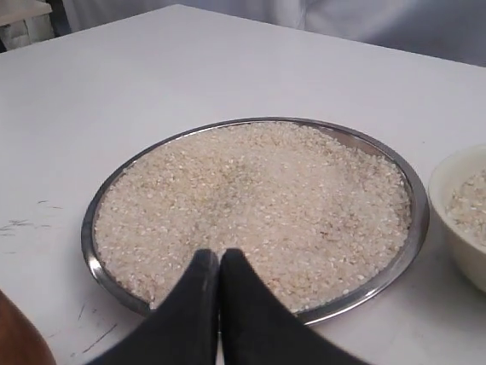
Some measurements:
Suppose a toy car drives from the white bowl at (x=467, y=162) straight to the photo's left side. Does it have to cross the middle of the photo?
yes

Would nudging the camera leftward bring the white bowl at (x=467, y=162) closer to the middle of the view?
no

